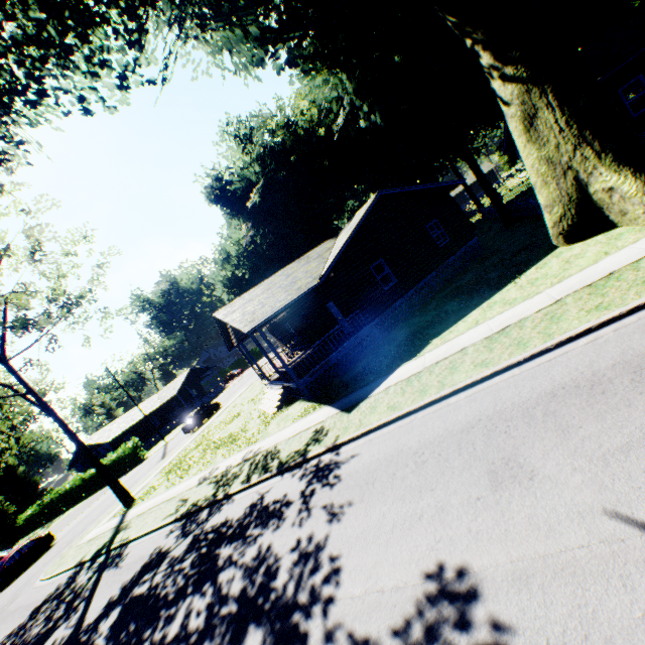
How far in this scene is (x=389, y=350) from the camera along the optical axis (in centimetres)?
1452

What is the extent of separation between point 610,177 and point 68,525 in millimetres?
46000

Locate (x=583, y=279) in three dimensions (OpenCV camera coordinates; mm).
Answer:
(7081, -1164, 8766)

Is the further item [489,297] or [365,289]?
[365,289]

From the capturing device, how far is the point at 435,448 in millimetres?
6586

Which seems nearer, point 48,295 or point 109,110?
point 109,110

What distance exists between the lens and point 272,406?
1805 cm

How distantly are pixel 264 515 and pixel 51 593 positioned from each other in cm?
1434

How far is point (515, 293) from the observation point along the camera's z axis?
11.2 m

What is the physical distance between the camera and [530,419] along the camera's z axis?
223 inches

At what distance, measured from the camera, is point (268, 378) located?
22469mm

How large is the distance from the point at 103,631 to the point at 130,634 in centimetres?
180

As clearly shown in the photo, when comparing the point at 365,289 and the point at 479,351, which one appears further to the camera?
the point at 365,289

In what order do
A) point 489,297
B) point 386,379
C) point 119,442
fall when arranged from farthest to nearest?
1. point 119,442
2. point 489,297
3. point 386,379

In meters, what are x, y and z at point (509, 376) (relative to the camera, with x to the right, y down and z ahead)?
(4.18, 1.20, 7.20)

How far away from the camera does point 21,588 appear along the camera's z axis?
19500 mm

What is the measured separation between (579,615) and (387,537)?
2772 mm

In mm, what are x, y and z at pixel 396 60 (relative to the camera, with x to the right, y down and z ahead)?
(5039, -17790, 21938)

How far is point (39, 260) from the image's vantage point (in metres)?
18.4

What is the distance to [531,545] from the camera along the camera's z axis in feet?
12.7

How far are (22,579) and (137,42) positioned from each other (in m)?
32.2

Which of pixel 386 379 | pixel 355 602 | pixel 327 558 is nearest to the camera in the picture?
pixel 355 602

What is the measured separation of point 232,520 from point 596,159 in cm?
1569
